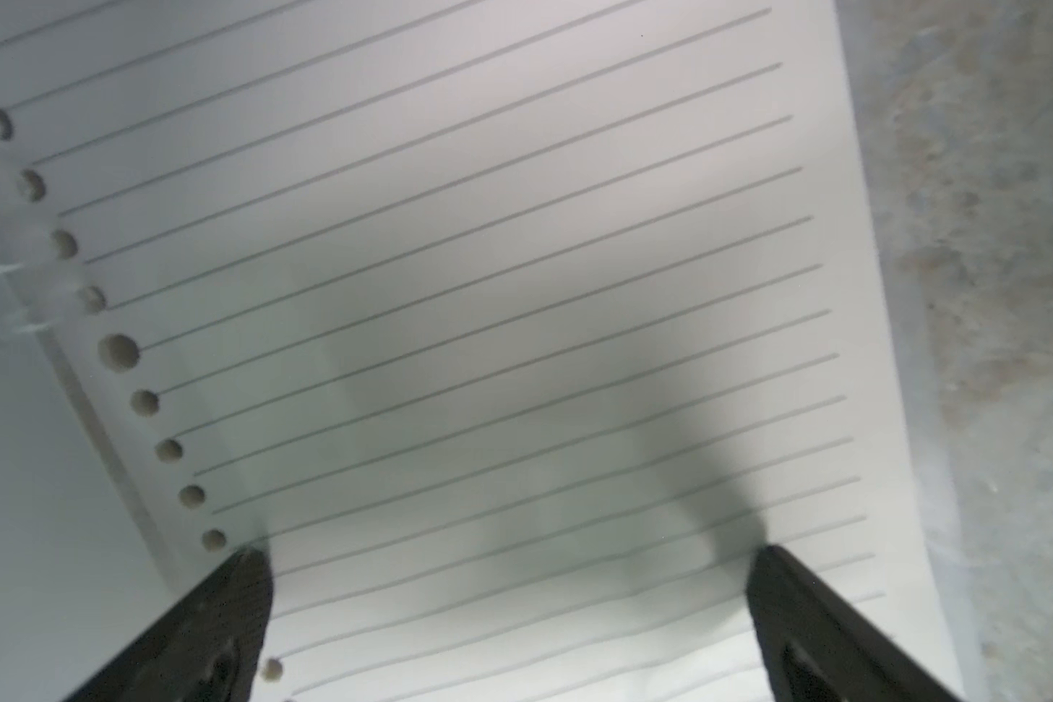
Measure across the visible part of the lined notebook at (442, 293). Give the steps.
Actual size ≈ 16.2 cm
Opposite edges: (67, 362), (869, 216)
Apparent size = √((869 - 67)² + (362 - 216)²) = 815 px
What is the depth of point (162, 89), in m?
0.089
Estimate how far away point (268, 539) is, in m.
0.108
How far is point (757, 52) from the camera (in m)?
0.085
